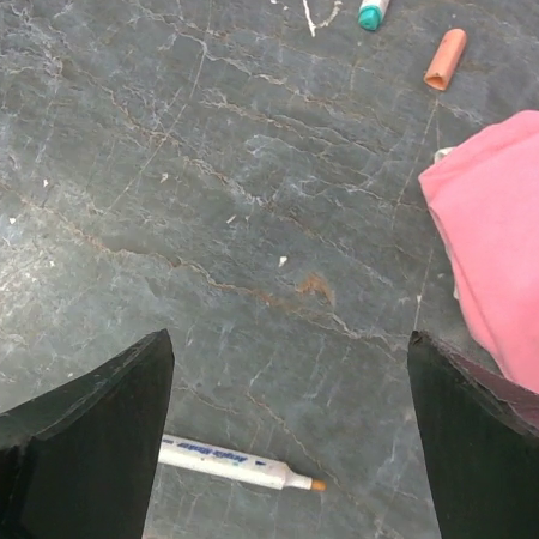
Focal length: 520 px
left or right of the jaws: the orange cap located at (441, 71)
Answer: Pretty sure it's right.
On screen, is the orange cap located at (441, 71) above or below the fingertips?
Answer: In the camera image, the orange cap located at (441, 71) is above the fingertips.
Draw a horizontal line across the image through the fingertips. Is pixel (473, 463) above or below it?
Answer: Pixel (473, 463) appears below the fingertips in the image.
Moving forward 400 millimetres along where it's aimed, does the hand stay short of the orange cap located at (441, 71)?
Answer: Nope.
